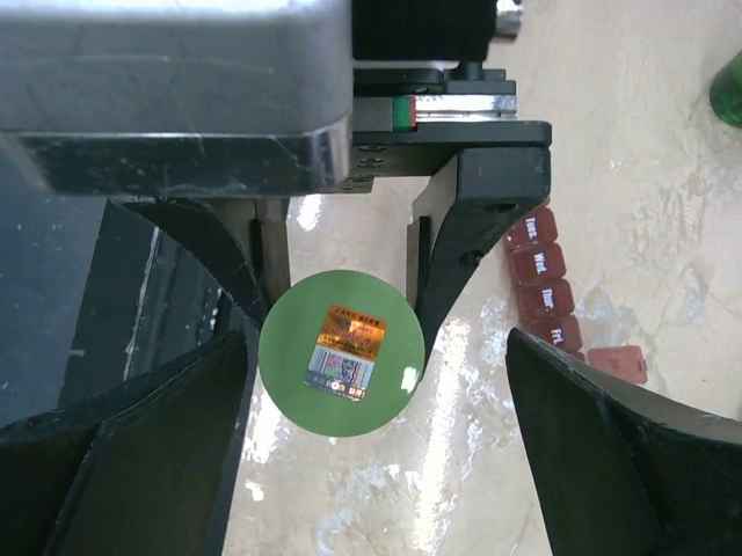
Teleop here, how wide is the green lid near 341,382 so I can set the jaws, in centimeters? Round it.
5
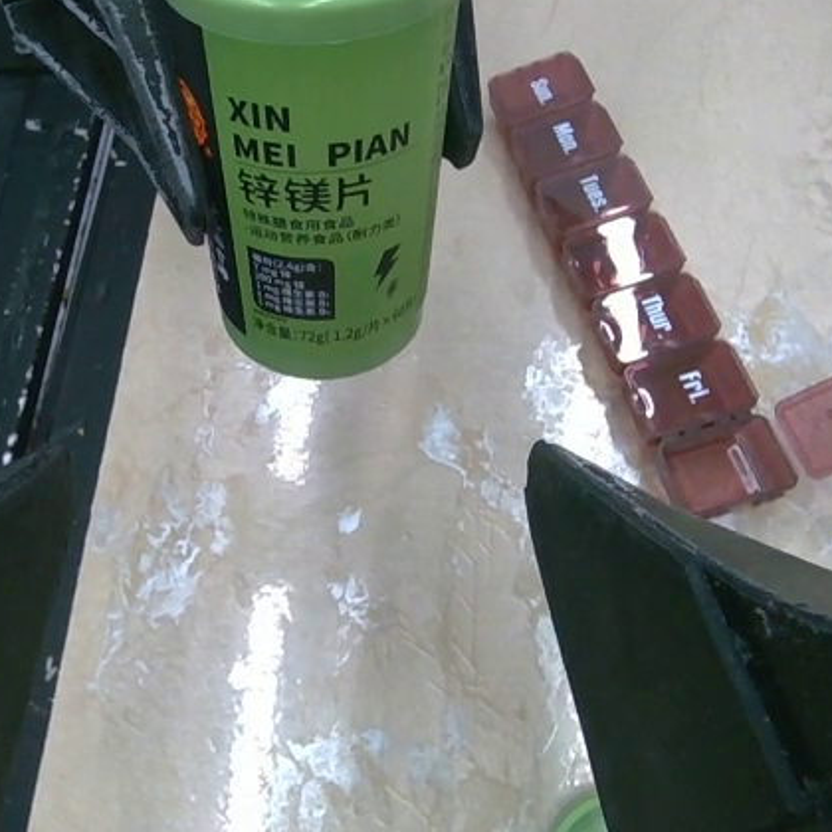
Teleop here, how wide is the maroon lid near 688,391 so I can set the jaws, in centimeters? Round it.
3
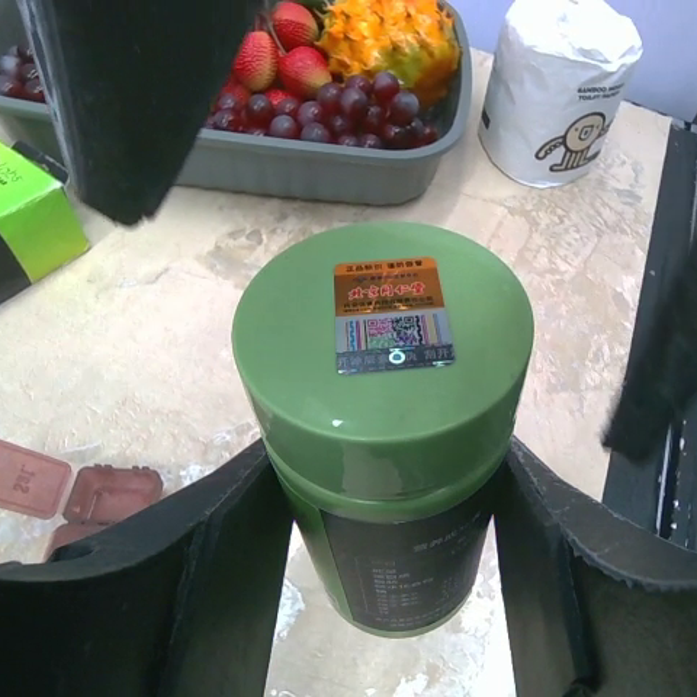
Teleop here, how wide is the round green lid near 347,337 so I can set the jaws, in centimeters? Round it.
5
